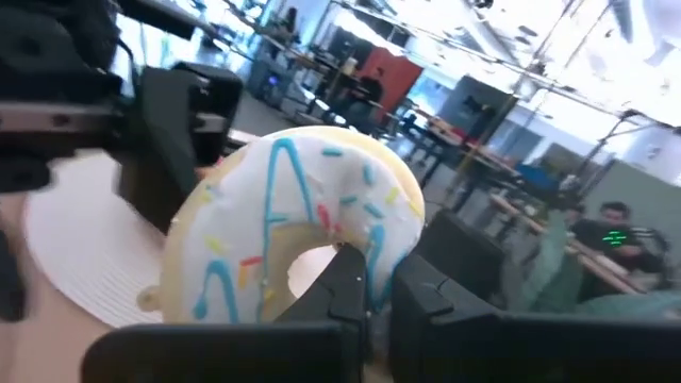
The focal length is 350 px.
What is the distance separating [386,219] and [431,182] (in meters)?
3.592

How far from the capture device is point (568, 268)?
0.296 metres

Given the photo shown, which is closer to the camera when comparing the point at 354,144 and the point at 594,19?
the point at 354,144

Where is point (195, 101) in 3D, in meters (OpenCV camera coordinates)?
(-0.068, -0.045, 0.166)

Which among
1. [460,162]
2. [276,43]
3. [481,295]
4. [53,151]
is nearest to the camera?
[53,151]

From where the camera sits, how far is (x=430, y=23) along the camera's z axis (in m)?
4.290

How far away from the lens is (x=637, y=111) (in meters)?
3.406

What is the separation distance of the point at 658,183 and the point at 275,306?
4.390m

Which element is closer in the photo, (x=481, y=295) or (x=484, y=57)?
(x=481, y=295)

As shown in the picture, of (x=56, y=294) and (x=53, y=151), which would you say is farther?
(x=56, y=294)

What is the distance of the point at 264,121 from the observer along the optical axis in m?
4.054

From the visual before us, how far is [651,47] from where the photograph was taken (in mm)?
3297

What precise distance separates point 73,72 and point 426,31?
4802mm

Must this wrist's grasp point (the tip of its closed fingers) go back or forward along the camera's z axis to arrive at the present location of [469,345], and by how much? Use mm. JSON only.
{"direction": "back", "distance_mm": 62}

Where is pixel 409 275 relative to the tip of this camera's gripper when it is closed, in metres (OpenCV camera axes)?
(0.005, 0.000, -0.031)

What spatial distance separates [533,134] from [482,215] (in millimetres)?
1610

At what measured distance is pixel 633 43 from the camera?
3.341 meters

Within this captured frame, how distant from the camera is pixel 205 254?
100 millimetres

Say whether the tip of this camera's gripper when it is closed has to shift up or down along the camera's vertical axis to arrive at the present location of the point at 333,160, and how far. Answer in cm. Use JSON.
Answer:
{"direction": "up", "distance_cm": 2.8}

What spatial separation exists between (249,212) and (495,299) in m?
2.243

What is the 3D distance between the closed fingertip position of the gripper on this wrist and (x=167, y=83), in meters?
0.109

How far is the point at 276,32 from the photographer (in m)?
4.391

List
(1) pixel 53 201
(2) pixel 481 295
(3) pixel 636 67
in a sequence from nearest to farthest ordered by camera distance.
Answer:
(1) pixel 53 201 < (2) pixel 481 295 < (3) pixel 636 67

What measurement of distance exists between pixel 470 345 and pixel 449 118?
2981 mm

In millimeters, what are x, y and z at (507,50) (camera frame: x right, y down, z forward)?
(1946, -1666, 3972)

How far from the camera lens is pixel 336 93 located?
4.286 metres

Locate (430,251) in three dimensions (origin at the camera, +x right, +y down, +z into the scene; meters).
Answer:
(0.556, 0.342, 2.092)
